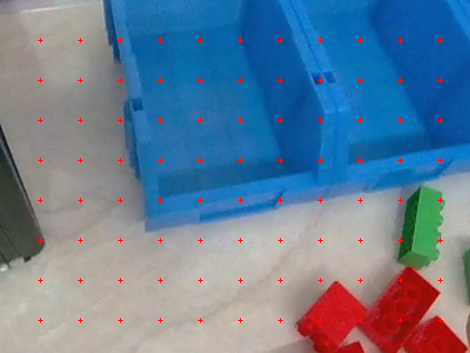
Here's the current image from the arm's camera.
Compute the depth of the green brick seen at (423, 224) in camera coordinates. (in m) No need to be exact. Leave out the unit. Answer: 0.45
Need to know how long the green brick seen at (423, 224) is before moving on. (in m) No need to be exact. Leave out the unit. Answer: 0.07
